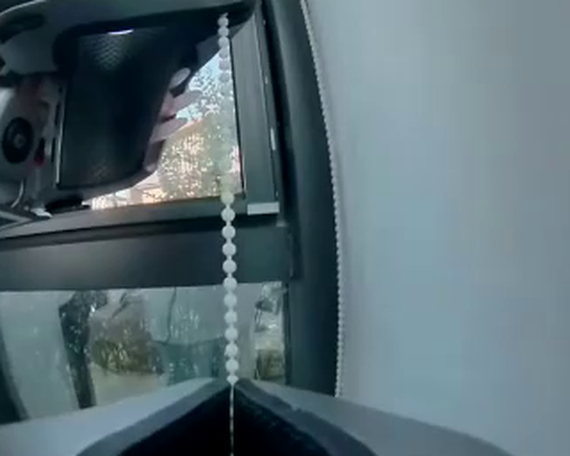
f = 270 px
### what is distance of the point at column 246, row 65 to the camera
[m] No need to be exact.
Roughly 0.27 metres

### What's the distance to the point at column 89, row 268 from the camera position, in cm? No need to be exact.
Roughly 26 centimetres

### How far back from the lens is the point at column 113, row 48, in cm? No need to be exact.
Roughly 8 centimetres

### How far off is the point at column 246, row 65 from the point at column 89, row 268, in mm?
Roughly 294 millimetres

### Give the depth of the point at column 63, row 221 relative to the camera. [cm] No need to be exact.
Roughly 25 centimetres

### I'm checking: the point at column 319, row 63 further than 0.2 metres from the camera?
Yes

